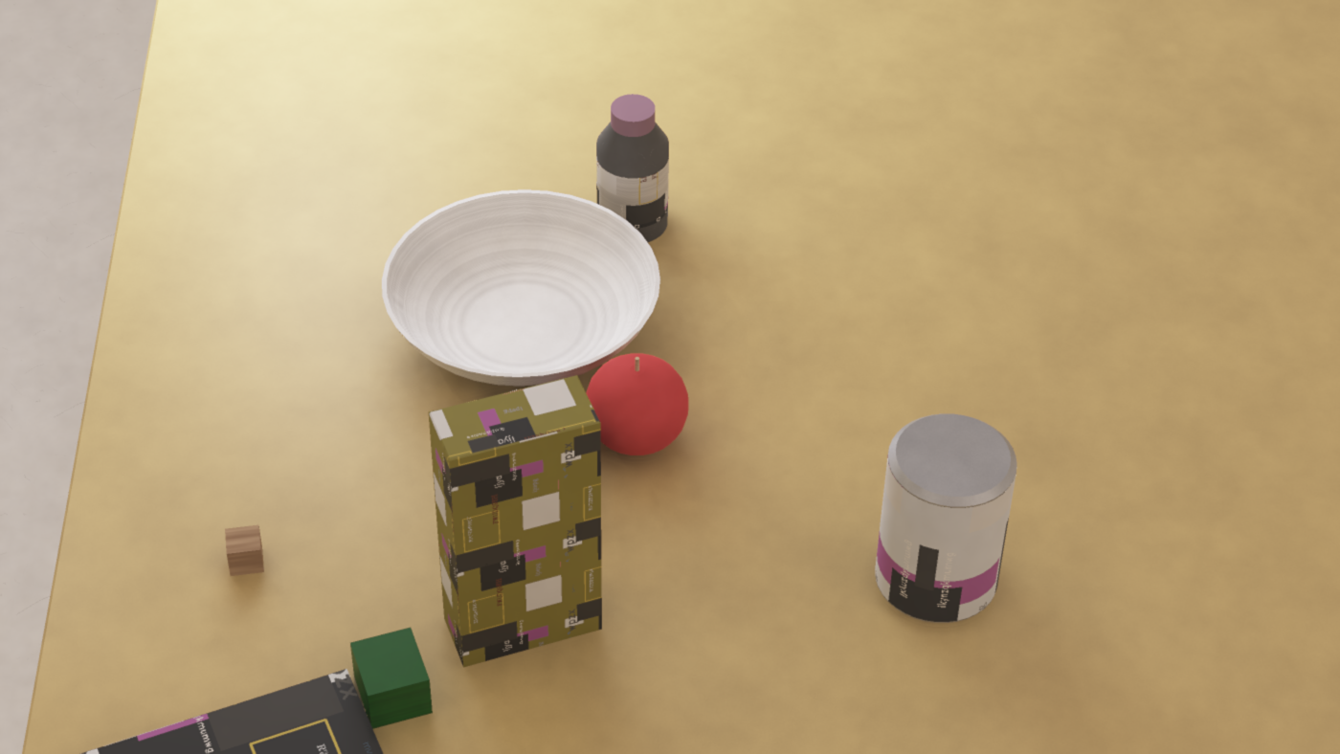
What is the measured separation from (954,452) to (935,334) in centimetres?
24.2

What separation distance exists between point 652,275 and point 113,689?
0.445 m

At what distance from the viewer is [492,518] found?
1353 mm

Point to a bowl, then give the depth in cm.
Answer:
(521, 286), 166.3 cm

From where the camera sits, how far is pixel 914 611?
145.5 centimetres

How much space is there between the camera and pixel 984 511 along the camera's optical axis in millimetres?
1394

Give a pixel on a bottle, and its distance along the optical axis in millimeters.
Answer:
(634, 166), 1652 millimeters

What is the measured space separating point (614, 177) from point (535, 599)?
14.34 inches

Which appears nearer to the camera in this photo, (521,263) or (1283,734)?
(1283,734)

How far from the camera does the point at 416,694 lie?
1.392 m

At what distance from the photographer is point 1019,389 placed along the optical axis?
5.264 feet

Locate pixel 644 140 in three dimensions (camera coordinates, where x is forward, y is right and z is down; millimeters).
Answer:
(1649, -17, -159)

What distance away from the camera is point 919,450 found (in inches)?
55.56

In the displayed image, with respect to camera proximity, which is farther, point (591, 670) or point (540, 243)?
point (540, 243)

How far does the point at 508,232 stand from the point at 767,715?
0.429 metres

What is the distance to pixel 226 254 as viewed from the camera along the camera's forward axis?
168.8cm

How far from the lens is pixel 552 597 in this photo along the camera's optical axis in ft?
4.652

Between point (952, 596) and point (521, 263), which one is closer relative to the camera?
point (952, 596)

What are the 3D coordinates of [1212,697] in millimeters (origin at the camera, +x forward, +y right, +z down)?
(1426, 315, 186)
